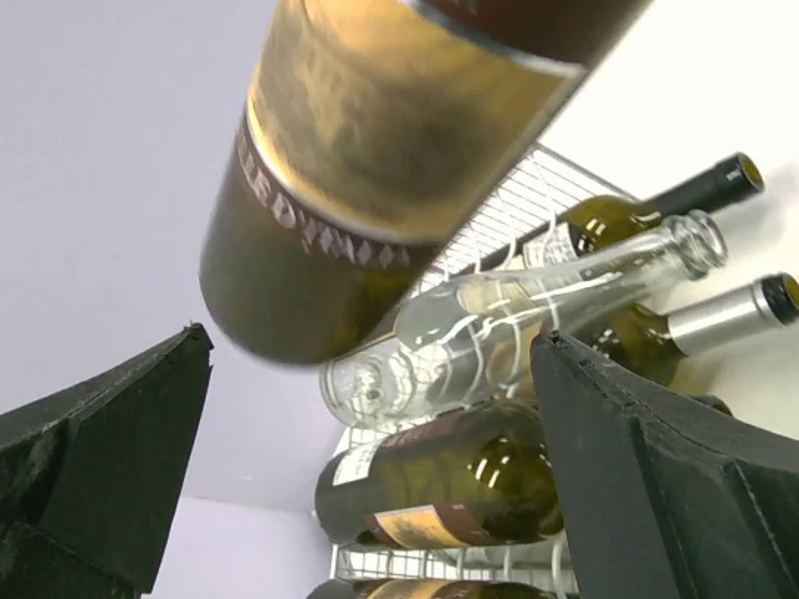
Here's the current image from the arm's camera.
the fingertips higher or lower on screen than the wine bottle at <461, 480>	higher
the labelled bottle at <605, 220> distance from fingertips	31.4 cm
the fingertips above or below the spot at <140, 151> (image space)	below
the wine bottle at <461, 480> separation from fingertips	17.6 cm
